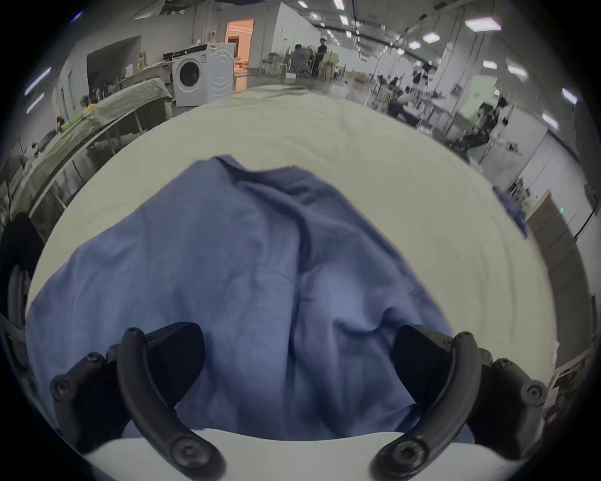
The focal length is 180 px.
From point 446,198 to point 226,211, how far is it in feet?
1.203

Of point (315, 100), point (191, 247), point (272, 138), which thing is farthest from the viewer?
point (315, 100)

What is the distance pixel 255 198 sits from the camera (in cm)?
14.5

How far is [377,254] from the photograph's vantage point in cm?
12.3

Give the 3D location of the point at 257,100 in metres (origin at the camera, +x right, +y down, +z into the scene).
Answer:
(-0.126, -0.408, 0.401)

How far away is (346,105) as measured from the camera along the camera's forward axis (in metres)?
0.524

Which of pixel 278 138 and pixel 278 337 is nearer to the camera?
pixel 278 337

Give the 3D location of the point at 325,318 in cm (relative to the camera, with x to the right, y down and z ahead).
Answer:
(1.5, 4.7, 10.1)

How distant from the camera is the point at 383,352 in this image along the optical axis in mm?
94

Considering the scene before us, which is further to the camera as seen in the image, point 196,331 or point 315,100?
point 315,100

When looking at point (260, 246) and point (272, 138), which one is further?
point (272, 138)

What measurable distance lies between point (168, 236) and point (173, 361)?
3.75 inches

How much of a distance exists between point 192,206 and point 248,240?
6.2cm

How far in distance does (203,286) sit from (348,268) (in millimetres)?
99

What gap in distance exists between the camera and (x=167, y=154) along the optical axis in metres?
0.201

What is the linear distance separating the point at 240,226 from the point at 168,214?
0.227 feet

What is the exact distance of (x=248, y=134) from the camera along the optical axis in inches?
9.98

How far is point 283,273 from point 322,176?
0.477 ft

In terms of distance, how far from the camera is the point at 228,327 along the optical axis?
0.094m

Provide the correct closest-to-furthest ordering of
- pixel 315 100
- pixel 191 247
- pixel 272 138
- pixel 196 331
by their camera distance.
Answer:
1. pixel 196 331
2. pixel 191 247
3. pixel 272 138
4. pixel 315 100

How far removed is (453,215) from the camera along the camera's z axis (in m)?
0.230

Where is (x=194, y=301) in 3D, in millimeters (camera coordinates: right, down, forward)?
(-69, 39, 99)

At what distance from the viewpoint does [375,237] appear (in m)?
0.142
